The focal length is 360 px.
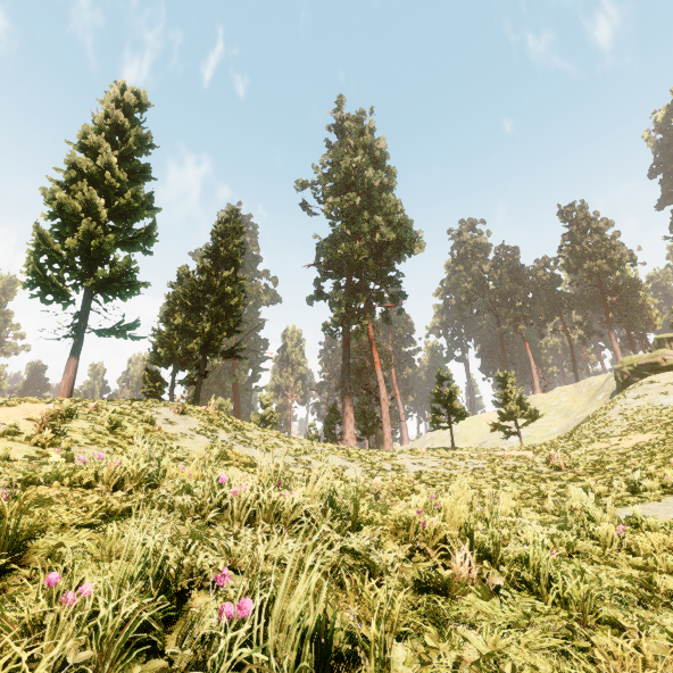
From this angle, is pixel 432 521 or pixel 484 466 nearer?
pixel 432 521

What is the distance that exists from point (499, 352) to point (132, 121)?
248 ft

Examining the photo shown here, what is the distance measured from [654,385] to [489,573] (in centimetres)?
3616

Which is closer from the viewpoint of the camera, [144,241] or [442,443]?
[144,241]

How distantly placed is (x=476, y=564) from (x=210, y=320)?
23061mm

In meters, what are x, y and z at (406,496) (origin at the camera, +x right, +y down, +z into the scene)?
(2.38, 5.45, 12.55)

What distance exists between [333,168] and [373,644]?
48.0 meters

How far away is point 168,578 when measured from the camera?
4.87ft

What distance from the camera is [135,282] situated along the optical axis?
50.8ft

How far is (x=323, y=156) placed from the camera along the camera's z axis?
4444 cm

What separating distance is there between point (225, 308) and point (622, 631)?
24.7m

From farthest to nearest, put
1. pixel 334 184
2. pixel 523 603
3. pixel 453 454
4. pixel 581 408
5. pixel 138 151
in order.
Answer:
pixel 581 408, pixel 334 184, pixel 453 454, pixel 138 151, pixel 523 603

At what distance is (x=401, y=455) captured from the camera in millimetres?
20639

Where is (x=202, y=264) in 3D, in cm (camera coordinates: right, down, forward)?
(-926, -502, 2503)

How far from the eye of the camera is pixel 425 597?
6.00 feet

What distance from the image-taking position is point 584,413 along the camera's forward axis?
42.7 meters

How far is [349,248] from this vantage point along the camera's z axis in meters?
33.6

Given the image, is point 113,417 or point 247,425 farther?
point 247,425

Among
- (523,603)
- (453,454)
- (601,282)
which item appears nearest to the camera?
(523,603)

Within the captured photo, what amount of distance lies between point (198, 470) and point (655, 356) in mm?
43928

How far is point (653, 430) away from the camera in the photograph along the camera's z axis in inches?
843

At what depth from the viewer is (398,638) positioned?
1.56 meters

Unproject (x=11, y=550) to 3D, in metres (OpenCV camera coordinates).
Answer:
(-1.33, 0.88, 1.50)
